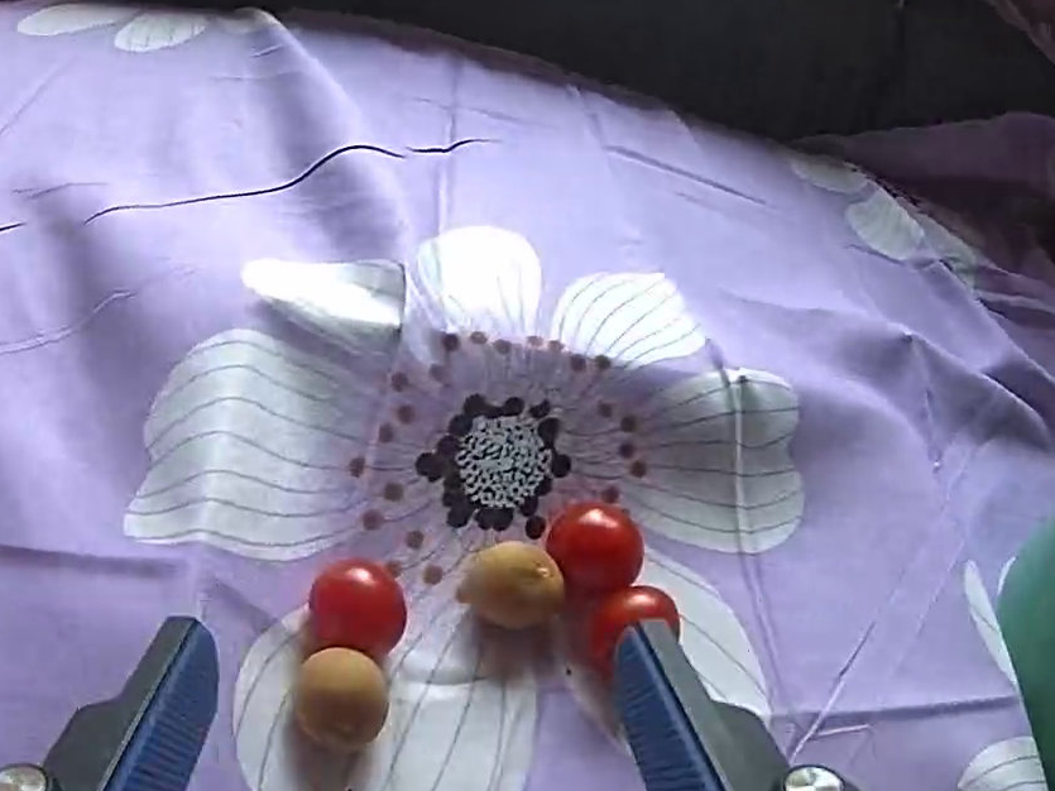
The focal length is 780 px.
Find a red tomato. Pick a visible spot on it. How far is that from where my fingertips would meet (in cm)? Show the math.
Where the fingertips would meet: pixel (424, 640), depth ≈ 13.1 cm
Red tomato: pixel (355, 600), depth ≈ 19.9 cm
Ahead = object depth - fingertip depth = 19.9 - 13.1 = 6.8 cm
Right of the fingertips ≈ -1.8 cm
Down from the fingertips ≈ 0.8 cm
Distance = sqrt(ahead^2 + right^2 + down^2) = sqrt(6.8^2 + (-1.8)^2 + 0.8^2) = 7.1 cm
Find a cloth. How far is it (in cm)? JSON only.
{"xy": [130, 315], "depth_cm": 25.5}
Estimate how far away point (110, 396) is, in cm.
23.9
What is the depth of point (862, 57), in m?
0.510
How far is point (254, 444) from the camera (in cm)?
22.1
